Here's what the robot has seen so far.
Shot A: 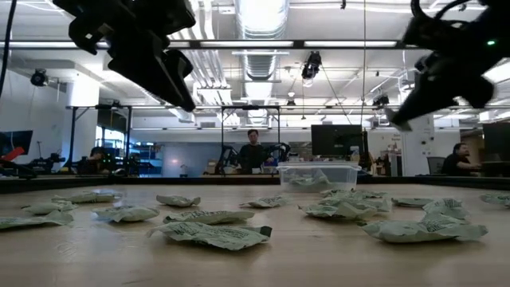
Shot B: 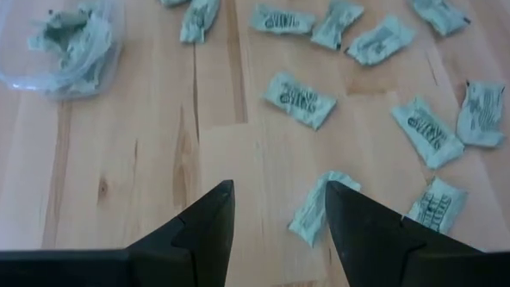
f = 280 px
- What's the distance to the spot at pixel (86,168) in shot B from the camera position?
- approximately 240mm
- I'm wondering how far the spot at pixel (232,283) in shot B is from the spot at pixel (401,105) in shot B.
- approximately 196mm
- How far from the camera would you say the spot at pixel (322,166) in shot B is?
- approximately 223mm
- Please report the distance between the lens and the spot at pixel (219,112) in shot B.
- approximately 247mm
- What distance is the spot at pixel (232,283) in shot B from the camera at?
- approximately 201mm
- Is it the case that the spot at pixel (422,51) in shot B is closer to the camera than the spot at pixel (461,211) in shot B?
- no
